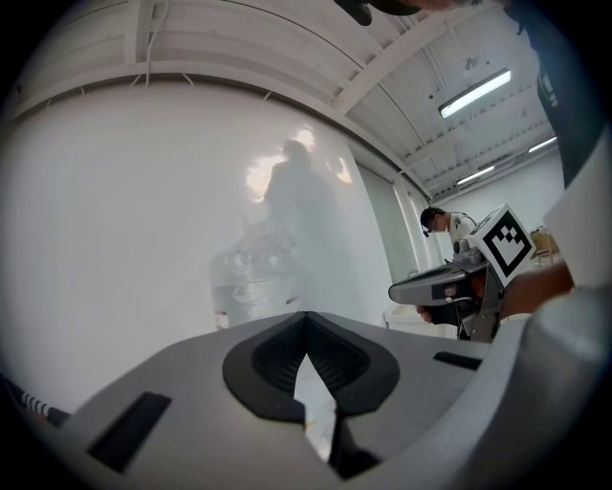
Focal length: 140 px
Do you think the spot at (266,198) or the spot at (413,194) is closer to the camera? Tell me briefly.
Closer: the spot at (266,198)

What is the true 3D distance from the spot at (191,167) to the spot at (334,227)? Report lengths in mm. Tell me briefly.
Roughly 841 mm.

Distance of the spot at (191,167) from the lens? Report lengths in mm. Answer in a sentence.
It's about 526 mm away.

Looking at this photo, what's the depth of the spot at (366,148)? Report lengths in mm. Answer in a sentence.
The spot at (366,148) sits about 1790 mm away.

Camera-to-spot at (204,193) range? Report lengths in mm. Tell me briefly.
537 mm from the camera.

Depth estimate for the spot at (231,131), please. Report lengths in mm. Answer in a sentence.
The spot at (231,131) sits about 697 mm away.

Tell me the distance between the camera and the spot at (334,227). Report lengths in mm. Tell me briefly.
899 mm, roughly.

